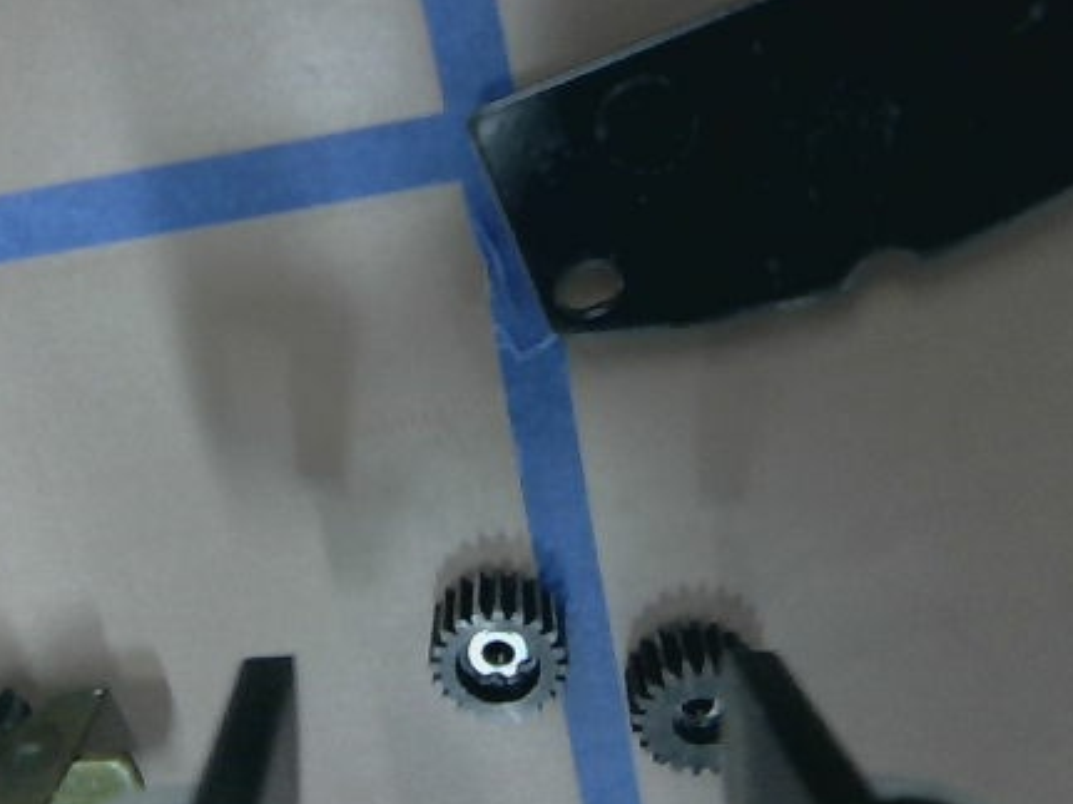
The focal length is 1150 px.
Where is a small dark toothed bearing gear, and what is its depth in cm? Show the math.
Pixel: (496, 653)
Edges: (497, 573), (497, 715)
Apparent span = 715 − 573 = 142 px
Physical span ≈ 2.2 cm
Distance from the camera = focal length × physical span ÷ apparent span = 1150 × 2.2 ÷ 142 = 17.8 cm
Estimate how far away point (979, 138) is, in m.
0.15
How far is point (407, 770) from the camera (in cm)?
20.0
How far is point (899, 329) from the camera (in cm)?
16.8
